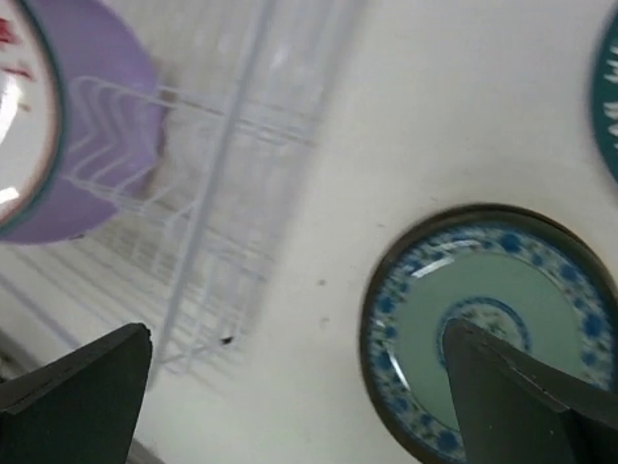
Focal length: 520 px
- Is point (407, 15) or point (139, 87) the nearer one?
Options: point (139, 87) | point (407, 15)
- point (407, 15)
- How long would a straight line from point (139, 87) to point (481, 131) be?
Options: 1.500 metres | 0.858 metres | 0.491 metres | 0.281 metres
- 0.281 metres
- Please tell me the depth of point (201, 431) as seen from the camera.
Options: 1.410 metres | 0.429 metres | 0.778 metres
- 0.429 metres
